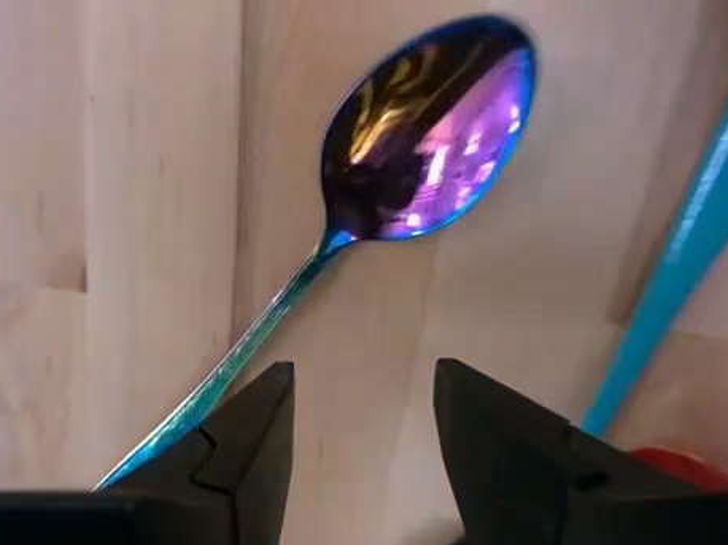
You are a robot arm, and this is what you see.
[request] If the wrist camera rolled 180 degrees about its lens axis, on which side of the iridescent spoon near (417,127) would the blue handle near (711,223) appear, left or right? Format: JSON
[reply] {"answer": "left"}
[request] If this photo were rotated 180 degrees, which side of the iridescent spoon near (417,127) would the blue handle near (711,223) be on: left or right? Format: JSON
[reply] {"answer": "left"}
